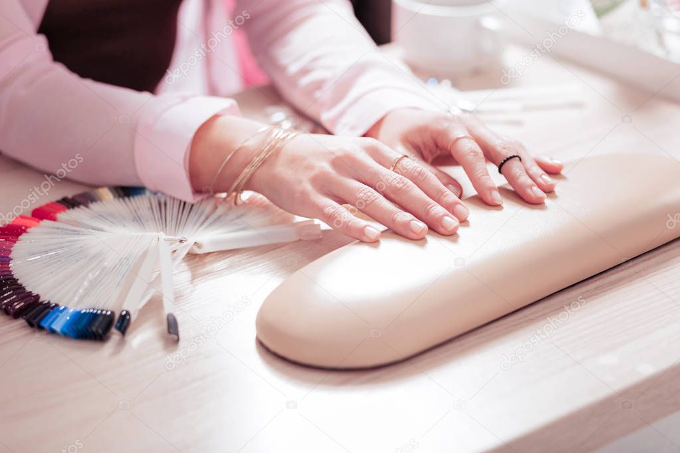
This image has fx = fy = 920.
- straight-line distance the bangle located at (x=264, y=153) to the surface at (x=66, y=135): 140 mm
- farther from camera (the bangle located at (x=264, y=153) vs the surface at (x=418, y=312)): the bangle located at (x=264, y=153)
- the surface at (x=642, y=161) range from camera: 571 mm
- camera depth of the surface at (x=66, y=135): 627 mm
